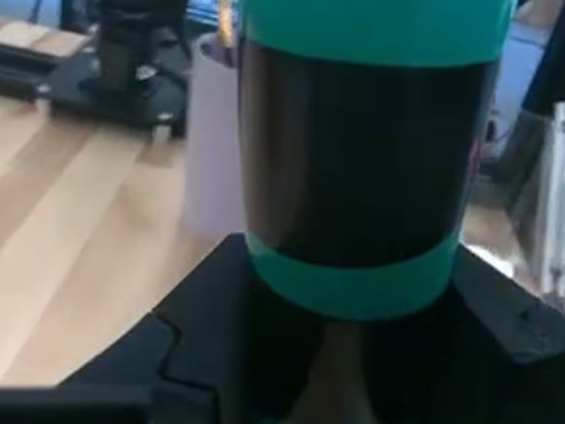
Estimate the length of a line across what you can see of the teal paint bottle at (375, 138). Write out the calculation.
True size ≈ 3.0 cm
Opposite edges: (242, 138), (480, 138)
Size in the image = 480 - 242 = 238 px
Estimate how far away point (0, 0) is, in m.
3.13
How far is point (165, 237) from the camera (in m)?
0.43
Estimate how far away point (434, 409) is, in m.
0.07
